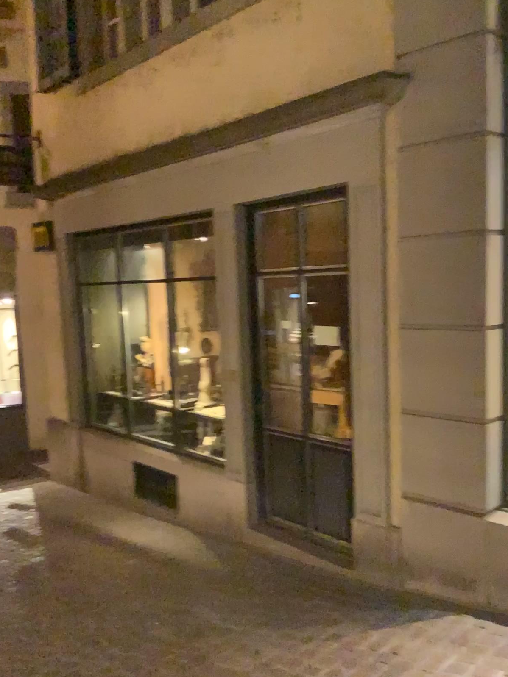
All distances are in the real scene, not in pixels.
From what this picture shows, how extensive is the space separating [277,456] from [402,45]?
2708 millimetres

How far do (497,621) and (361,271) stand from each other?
78.0 inches

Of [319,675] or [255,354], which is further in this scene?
[255,354]

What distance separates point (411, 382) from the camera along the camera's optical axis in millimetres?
3762

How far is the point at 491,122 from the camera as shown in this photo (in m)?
3.33

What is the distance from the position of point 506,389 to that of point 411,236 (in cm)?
95

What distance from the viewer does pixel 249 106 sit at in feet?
15.0

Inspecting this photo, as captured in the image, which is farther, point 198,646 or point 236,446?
point 236,446

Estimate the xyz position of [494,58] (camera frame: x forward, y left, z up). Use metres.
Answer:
(3.31, -1.16, 1.35)

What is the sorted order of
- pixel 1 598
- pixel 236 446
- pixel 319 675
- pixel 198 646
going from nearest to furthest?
pixel 319 675, pixel 198 646, pixel 1 598, pixel 236 446

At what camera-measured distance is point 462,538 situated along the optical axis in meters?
3.59

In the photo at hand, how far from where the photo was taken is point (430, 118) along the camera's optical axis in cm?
353

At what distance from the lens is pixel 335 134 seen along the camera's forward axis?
3984mm

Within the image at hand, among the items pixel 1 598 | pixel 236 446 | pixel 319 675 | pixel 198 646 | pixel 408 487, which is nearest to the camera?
pixel 319 675

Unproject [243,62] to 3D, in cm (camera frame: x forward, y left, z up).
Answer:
(463, 7, 187)

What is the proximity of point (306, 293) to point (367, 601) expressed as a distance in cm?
191

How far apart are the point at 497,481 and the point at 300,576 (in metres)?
1.43

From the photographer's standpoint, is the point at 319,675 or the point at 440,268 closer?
the point at 319,675

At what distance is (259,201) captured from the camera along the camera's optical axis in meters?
4.59

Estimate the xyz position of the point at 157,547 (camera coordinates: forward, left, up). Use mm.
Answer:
(4949, 709, -1538)

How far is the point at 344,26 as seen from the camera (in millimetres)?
3895

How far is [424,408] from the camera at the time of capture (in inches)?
146

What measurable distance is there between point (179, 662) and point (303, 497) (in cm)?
160
